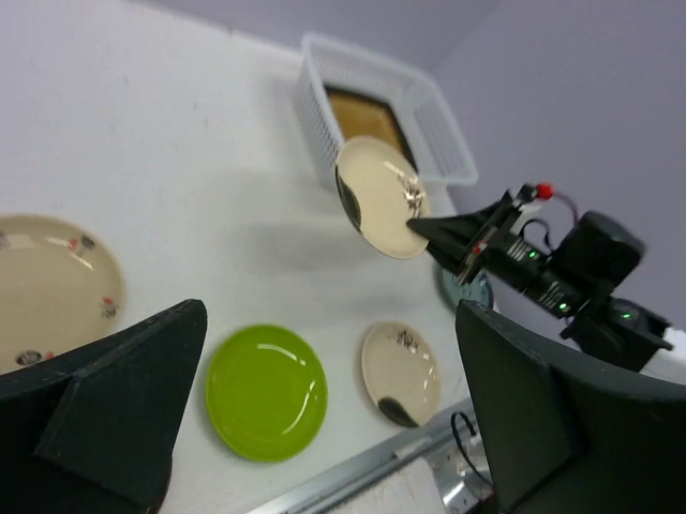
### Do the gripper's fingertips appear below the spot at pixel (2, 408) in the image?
No.

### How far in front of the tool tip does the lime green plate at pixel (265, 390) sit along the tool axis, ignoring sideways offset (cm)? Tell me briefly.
10.5 cm from the fingertips.

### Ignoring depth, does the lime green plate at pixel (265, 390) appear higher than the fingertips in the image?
No.

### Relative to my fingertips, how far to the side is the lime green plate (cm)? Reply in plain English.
8.5 cm to the left to line up with the lime green plate.

